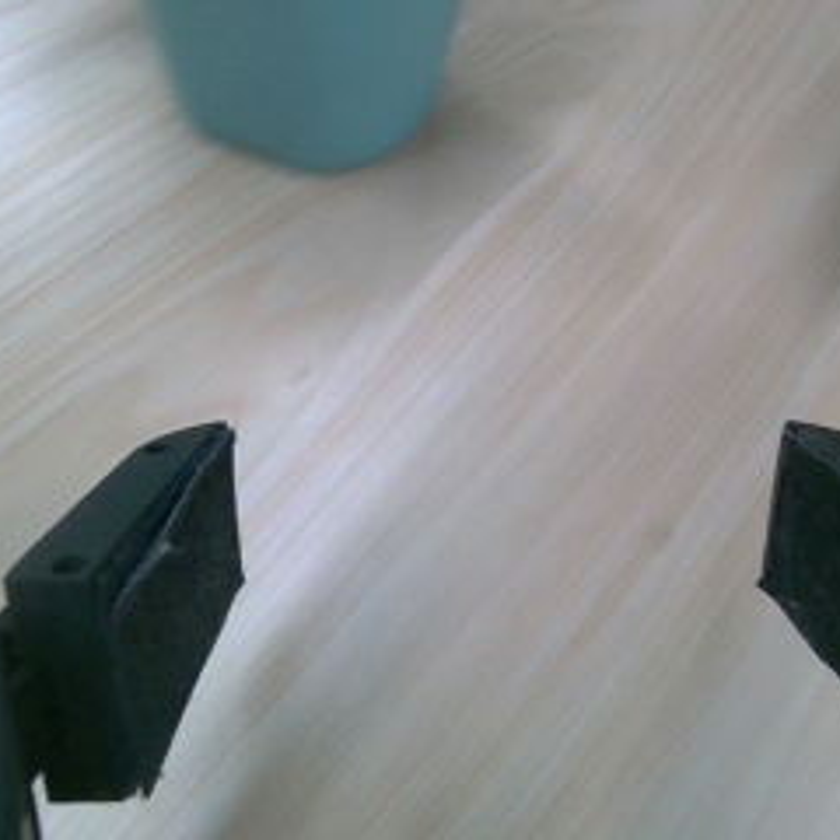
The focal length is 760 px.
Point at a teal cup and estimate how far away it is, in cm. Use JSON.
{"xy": [302, 75], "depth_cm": 16.5}
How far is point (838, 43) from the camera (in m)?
0.253
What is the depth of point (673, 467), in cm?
17.3
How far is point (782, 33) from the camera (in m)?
0.251
